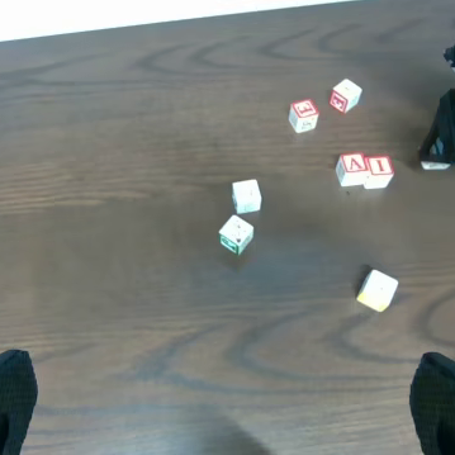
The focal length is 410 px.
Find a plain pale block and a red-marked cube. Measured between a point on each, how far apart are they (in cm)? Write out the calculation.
Plain pale block: at (378, 289), depth ≈ 44.8 cm
Red-marked cube: at (382, 169), depth ≈ 51.8 cm
Gap in the image plane ≈ 14.5 cm
Depth gap = 51.8 − 44.8 = 7.0 cm
Distance = √(gap in the image plane² + depth gap²) = √(14.5² + 7.0²) = 16.1 cm
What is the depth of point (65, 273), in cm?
49.4
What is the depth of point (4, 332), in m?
0.462
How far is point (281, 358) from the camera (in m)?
0.444
